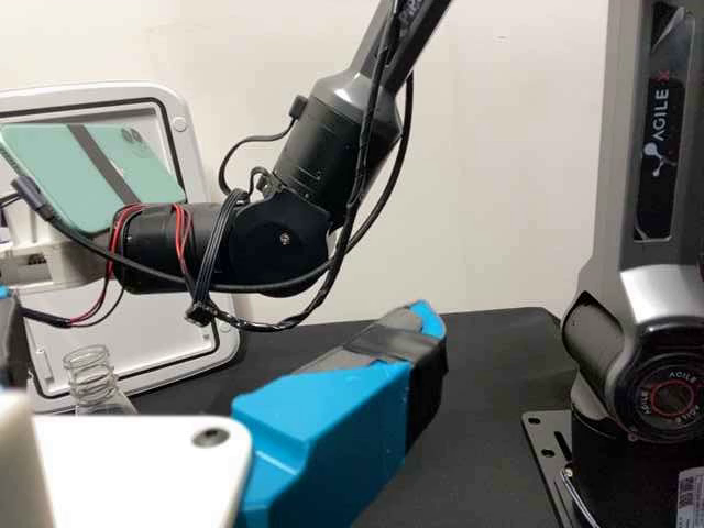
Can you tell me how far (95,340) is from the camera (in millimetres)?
613

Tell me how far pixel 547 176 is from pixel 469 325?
240 millimetres

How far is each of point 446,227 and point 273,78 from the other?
32.4 centimetres

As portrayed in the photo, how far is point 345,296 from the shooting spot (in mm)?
775

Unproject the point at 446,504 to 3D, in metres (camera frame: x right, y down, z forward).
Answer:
(0.075, 0.187, 0.389)

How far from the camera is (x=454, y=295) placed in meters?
0.765

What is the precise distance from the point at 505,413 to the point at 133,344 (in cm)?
45.4

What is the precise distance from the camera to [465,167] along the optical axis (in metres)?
0.711

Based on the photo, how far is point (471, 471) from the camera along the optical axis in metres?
0.421

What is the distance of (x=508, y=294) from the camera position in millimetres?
760

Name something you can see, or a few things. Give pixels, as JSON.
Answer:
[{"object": "white mount", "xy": [111, 474]}]

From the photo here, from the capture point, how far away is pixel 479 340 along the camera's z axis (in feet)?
2.161

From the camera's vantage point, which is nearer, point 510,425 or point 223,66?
point 510,425

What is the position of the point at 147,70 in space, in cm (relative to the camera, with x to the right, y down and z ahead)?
(-27.2, -26.3, 67.2)

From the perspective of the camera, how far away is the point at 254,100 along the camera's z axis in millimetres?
693

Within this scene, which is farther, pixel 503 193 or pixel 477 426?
pixel 503 193

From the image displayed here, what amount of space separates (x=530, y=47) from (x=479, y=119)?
0.107 m

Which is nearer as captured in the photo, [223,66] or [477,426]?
[477,426]
